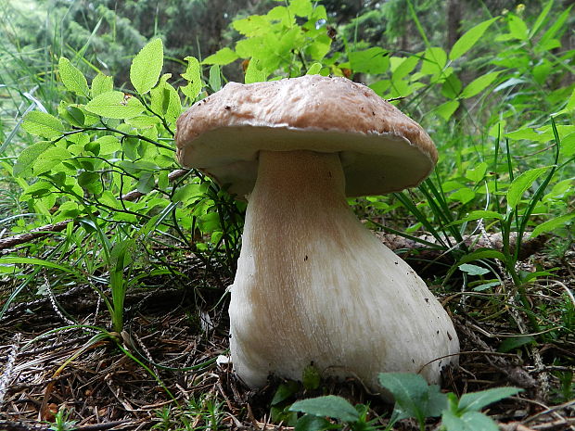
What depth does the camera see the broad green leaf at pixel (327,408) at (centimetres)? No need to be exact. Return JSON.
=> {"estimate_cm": 19}
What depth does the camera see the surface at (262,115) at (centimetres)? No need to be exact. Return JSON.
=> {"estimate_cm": 22}
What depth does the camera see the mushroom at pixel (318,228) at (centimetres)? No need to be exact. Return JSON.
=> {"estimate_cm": 27}
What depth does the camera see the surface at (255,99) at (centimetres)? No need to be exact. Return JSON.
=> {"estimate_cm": 23}
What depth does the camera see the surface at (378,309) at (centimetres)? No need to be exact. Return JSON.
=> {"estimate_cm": 24}
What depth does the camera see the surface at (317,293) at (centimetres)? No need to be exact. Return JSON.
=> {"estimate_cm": 25}
